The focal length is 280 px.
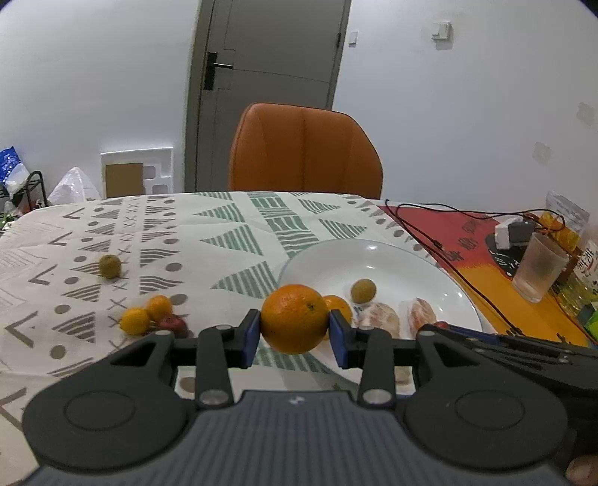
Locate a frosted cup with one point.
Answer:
(538,267)

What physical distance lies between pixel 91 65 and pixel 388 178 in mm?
1726

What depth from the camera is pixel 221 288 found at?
26.7 cm

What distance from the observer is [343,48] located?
1387mm

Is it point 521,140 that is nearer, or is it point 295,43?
point 521,140

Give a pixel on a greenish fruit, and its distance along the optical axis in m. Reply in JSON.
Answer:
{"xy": [109, 266], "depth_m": 0.243}

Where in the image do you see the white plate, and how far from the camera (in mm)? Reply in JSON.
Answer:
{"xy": [392, 254], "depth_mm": 319}

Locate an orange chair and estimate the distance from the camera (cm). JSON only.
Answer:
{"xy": [305, 150], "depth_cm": 76.5}

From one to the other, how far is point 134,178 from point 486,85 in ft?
5.669

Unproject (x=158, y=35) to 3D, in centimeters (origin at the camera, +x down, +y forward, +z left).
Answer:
(-115.3, 102.6, 74.4)

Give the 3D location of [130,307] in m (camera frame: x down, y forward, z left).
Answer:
(0.053, 0.218, 0.151)

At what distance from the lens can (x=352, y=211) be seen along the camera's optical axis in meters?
0.489

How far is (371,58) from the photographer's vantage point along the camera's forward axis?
1.168m

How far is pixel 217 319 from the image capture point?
0.774 feet

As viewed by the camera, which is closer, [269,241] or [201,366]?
[201,366]

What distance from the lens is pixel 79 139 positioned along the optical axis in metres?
1.149

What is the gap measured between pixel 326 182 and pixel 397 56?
0.812m

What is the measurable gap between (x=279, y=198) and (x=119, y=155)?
1.335 m

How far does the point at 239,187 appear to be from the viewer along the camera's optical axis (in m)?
0.630

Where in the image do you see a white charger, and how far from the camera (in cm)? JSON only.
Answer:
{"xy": [508, 230], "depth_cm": 46.9}

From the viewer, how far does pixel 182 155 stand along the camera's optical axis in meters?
1.459

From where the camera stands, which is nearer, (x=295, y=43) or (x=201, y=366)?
(x=201, y=366)
